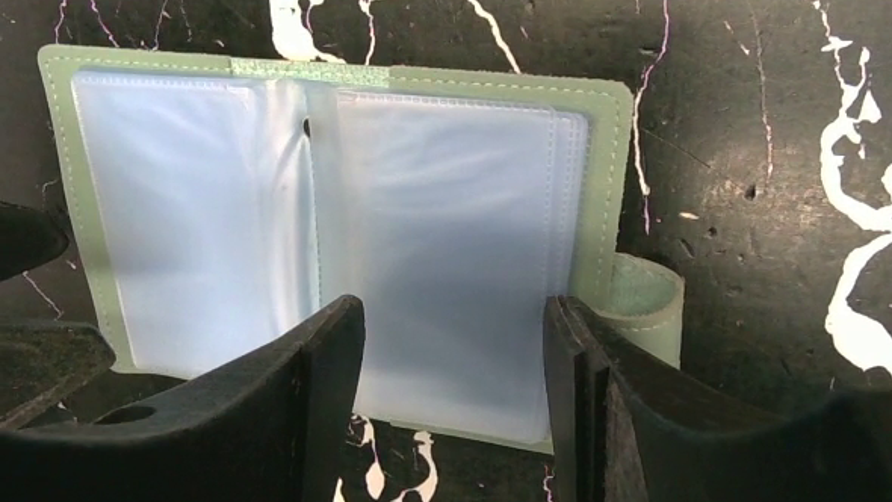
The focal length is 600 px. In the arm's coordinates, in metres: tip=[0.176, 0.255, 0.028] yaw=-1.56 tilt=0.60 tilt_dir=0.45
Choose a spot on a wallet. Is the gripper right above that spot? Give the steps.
Wallet: at (244, 192)
Where the gripper would land: (461, 294)
Offset right in the picture ≈ -0.062 m
Offset up in the picture ≈ 0.023 m
Picture right, in the arm's axes = (cos(yaw), sin(yaw)) = (cos(-1.56), sin(-1.56)) = (0.011, -1.000)
Picture up, in the arm's axes = (-sin(yaw), cos(yaw)) = (1.000, 0.011)
Move = offset right × picture right + offset up × picture up = -0.062 × (0.011, -1.000) + 0.023 × (1.000, 0.011) = (0.022, 0.062) m
New position = tip + move = (0.176, 0.255) + (0.022, 0.062) = (0.198, 0.317) m
Distance to move = √(0.022² + 0.062²) = 0.066 m
Lined up (within 0.02 m)? 0.066 ≥ 0.02, so no
